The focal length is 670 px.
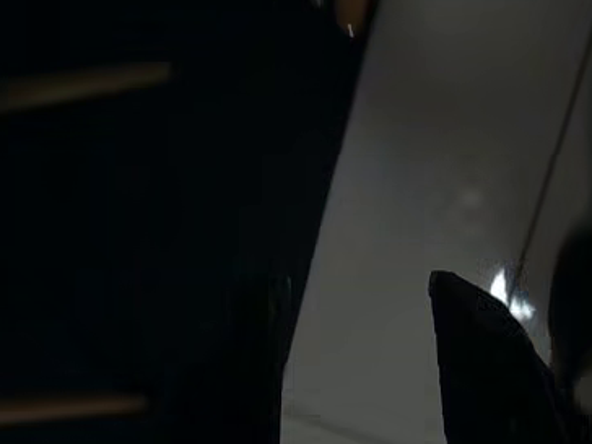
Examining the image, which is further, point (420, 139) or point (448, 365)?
point (420, 139)

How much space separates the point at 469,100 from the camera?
1.958ft

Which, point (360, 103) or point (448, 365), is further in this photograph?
point (360, 103)

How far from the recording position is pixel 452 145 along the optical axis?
0.606 m

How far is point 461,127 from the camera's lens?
0.602 m

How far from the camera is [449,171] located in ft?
2.002

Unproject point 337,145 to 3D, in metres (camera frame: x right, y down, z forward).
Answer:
(0.043, -0.078, 0.677)

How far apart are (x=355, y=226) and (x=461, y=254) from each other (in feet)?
0.339

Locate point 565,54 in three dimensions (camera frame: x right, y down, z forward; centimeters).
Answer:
(23.7, -14.8, 57.4)

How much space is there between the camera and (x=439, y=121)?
60.5 centimetres

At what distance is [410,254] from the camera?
63.1cm

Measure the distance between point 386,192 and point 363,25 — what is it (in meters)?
0.154

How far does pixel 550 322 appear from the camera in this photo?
2.009 feet

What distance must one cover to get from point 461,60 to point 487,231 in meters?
0.158

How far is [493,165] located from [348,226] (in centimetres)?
14.7

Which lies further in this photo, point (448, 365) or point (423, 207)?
point (423, 207)

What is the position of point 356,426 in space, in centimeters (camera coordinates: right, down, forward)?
(6.3, 21.0, 67.5)

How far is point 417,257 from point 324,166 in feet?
0.449

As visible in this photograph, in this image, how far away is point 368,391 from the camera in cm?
66.5

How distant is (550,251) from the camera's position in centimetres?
60.1

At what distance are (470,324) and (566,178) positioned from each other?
54.6 centimetres
